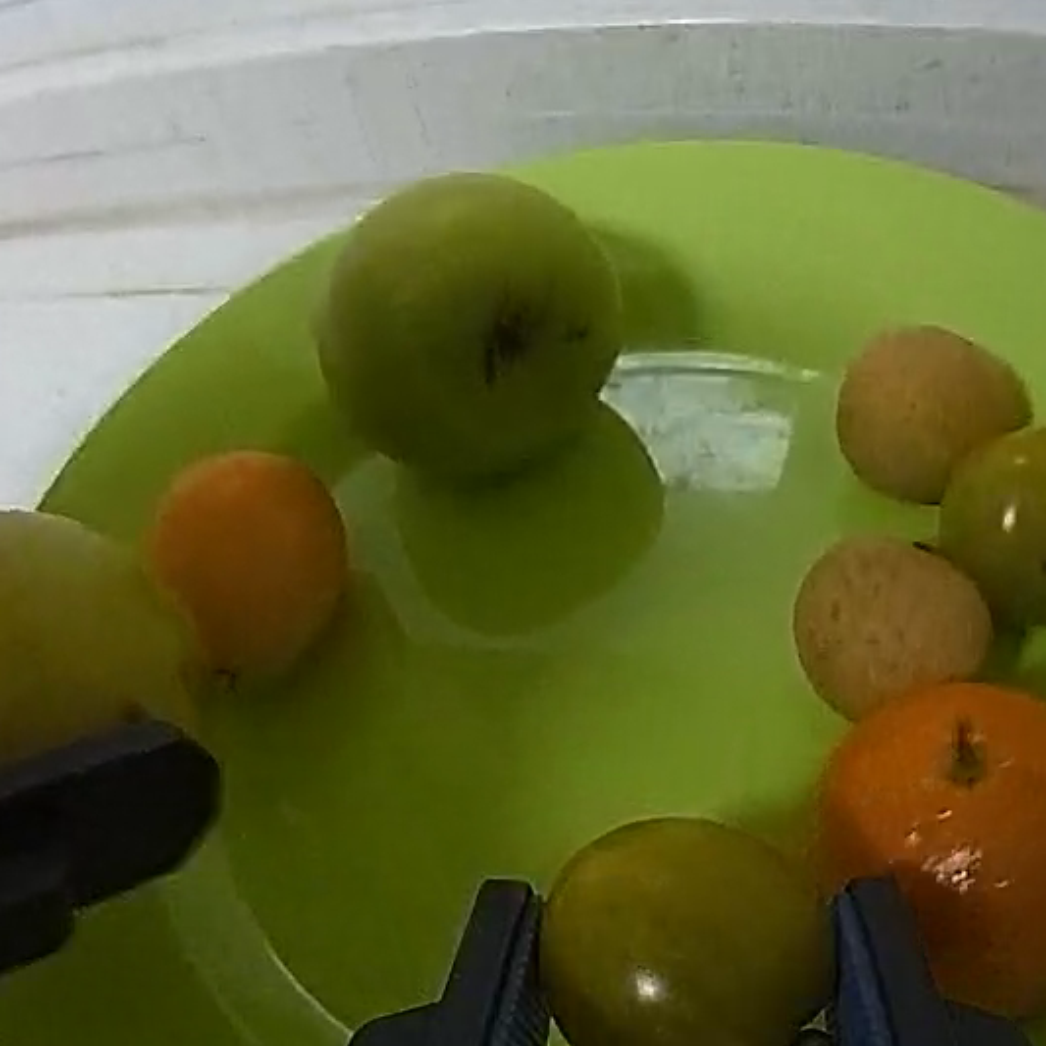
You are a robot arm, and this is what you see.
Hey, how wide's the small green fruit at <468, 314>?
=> 4.8 cm.
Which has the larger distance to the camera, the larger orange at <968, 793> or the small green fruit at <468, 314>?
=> The small green fruit.
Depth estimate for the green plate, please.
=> 18.7 cm.
